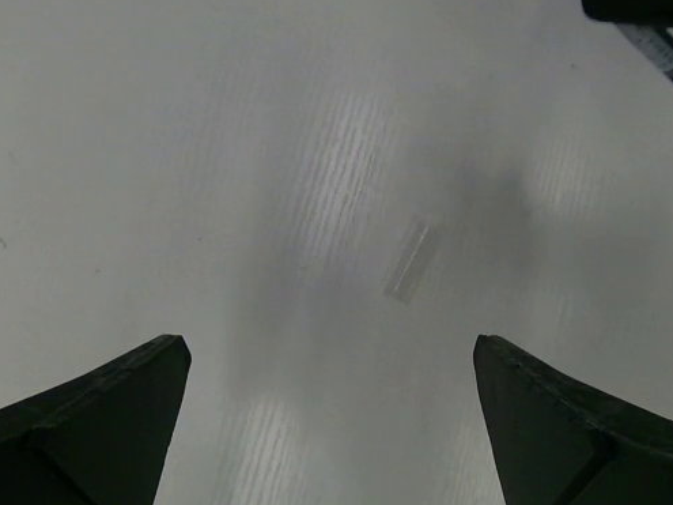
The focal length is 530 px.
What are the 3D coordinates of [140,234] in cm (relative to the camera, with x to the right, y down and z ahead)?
(-10.0, -0.9, 27.4)

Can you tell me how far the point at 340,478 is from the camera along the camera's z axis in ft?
0.853

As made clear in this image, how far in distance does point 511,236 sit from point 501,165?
1.47 inches

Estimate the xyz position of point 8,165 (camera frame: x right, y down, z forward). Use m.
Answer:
(-0.168, -0.044, 0.277)

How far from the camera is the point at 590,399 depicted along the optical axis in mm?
92

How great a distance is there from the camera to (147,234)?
274 mm

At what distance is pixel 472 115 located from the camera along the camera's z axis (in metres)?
0.281

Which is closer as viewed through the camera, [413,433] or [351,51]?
[413,433]

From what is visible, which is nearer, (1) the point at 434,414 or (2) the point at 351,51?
(1) the point at 434,414

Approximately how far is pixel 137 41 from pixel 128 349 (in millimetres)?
159

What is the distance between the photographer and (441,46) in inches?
11.23

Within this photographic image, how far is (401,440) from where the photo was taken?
0.860 ft

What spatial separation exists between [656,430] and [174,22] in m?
0.288

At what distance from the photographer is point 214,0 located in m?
0.287

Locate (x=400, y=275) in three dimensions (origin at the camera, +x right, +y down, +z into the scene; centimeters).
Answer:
(3.3, 1.2, 27.2)

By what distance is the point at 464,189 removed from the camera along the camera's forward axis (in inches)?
10.89

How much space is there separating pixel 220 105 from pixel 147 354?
0.186 m

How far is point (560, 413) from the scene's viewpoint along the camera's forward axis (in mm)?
87

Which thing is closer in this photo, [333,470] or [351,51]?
[333,470]

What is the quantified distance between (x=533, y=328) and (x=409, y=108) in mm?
131

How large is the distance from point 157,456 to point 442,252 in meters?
0.184
